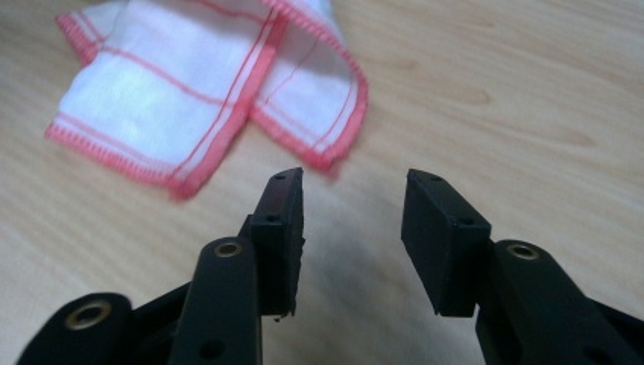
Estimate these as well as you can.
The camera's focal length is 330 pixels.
Input: If I drew a straight line from the spot at (105, 73) to the spot at (568, 227), how long would it be? Give it in mm.
Output: The distance separating the spot at (105, 73) and the spot at (568, 227) is roughly 206 mm.
Input: Which of the spot at (532, 66) or the spot at (568, 227) is the shorter distance from the camera?
Output: Depth-wise, of the spot at (532, 66) and the spot at (568, 227), the nearer is the spot at (568, 227).
Input: how far away is the spot at (476, 272) from the spot at (155, 101)
Give it in mm.
Output: Going straight from the spot at (155, 101) to the spot at (476, 272) covers 140 mm.
